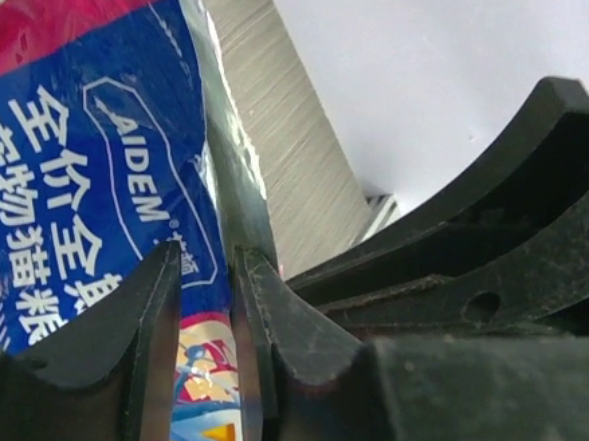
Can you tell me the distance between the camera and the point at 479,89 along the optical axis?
666 millimetres

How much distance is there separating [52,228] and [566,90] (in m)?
0.157

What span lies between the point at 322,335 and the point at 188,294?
105 millimetres

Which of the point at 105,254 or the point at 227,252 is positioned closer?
the point at 227,252

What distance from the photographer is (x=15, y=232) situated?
18.9 cm

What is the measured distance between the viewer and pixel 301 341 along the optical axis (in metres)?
0.084

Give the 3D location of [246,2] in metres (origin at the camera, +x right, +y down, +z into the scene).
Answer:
(-0.053, -0.238, 0.615)

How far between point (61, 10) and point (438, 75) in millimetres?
587

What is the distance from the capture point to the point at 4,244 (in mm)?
192

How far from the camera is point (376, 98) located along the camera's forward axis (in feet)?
2.399

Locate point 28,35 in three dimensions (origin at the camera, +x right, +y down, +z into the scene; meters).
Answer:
(-0.078, -0.055, 0.159)

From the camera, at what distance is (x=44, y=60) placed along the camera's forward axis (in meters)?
0.161

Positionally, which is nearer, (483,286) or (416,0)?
(483,286)

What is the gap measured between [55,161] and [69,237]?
0.025 metres

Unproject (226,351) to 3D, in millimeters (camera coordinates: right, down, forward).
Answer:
(-24, 45, 202)

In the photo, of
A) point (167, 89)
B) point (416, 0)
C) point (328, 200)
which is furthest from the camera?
point (328, 200)

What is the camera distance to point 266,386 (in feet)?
0.226

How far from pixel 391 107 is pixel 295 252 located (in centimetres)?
22.5

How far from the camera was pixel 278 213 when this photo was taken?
0.635 metres

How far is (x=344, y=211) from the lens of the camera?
0.736 meters

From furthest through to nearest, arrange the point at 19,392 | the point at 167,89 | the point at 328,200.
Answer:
the point at 328,200
the point at 167,89
the point at 19,392

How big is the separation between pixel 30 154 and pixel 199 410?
0.109 metres
